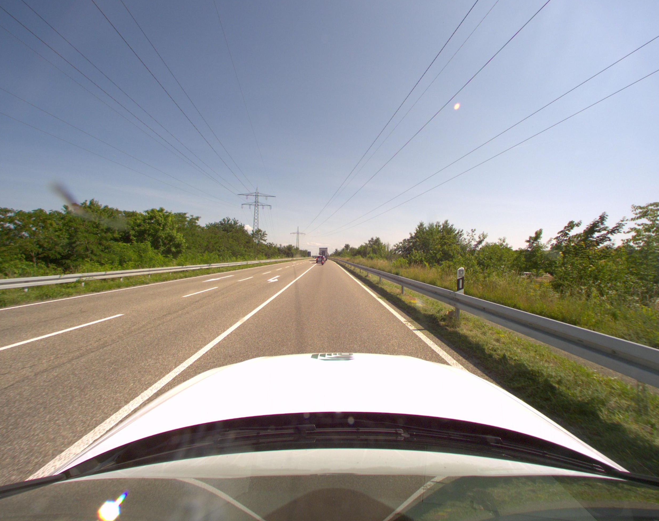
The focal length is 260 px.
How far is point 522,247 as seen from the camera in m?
20.8

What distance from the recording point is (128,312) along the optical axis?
712cm

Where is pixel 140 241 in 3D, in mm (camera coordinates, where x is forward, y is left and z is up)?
(24148, 17822, 1792)

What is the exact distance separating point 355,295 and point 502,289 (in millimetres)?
5236

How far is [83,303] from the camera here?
330 inches

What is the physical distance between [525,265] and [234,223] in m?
61.3

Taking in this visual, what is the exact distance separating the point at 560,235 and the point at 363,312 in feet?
58.1

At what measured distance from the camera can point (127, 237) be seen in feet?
81.1

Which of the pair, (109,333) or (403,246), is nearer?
(109,333)

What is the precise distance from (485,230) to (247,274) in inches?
983

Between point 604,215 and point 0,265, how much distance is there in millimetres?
31146

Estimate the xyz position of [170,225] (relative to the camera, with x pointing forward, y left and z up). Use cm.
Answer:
(3014, 1865, 402)

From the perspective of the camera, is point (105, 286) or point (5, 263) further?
point (5, 263)

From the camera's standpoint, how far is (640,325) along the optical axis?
505 centimetres

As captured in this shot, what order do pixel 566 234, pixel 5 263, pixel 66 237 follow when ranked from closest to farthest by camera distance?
pixel 5 263
pixel 566 234
pixel 66 237

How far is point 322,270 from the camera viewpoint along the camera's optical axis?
25716mm

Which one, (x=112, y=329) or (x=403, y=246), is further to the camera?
(x=403, y=246)

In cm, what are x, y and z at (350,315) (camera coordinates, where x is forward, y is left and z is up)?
(658, -54, -137)

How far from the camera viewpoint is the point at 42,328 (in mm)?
5543

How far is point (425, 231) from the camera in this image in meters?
42.0

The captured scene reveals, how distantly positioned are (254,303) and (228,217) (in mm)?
63809

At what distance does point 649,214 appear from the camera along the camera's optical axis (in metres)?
10.9

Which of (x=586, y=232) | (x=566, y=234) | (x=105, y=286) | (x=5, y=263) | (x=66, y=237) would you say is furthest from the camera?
(x=66, y=237)
